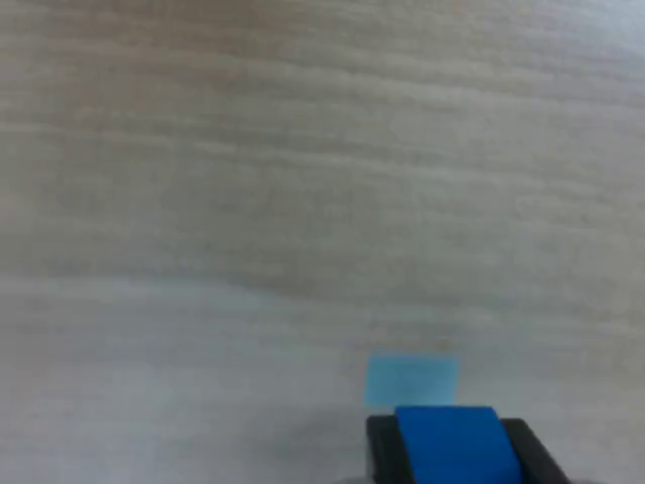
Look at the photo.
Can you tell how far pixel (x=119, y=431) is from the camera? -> The camera is 0.182 metres from pixel (x=119, y=431).
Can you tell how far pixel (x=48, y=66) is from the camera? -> The camera is 0.147 metres from pixel (x=48, y=66).
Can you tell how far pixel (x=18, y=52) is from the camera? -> The camera is 0.146 metres from pixel (x=18, y=52).
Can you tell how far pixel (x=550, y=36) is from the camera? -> The camera is 0.152 metres from pixel (x=550, y=36).
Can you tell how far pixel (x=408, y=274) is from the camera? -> The camera is 0.172 metres from pixel (x=408, y=274).
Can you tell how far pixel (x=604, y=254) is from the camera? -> The camera is 0.173 metres from pixel (x=604, y=254).
